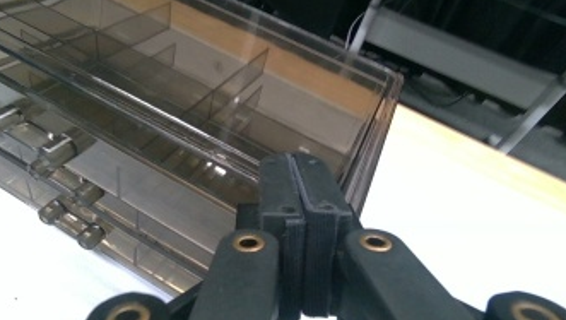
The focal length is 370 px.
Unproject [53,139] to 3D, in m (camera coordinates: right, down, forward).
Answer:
(-0.098, -0.009, 0.153)

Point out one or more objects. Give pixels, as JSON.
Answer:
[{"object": "box", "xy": [153, 125]}]

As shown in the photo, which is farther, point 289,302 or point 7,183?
point 7,183

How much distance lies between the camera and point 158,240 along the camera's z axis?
0.551ft

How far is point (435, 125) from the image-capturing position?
44.4 centimetres

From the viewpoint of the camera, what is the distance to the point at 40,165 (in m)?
0.165

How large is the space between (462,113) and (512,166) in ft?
5.520

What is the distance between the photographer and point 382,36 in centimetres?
166.4

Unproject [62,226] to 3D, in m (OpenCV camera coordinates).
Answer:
(-0.117, 0.035, 0.189)

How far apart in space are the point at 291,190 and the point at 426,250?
8.51 inches

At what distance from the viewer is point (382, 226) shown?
274 mm

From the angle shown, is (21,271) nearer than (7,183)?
Yes

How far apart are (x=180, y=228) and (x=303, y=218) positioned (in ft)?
0.298

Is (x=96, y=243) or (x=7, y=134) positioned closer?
(x=7, y=134)

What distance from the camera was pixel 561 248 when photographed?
317mm

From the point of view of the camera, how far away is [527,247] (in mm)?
306

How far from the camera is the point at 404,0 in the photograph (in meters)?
1.636

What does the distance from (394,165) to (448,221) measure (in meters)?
0.064
